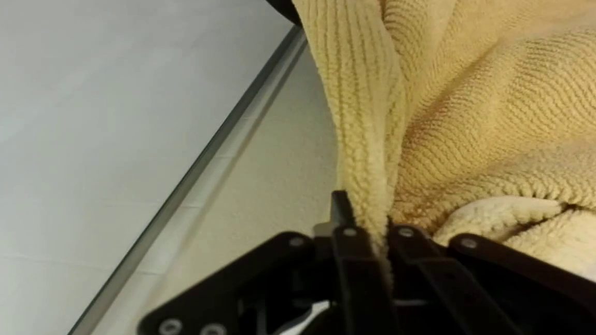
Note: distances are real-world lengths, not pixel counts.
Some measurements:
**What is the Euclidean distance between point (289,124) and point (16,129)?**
747 mm.

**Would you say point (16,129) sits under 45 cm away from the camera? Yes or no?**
No.

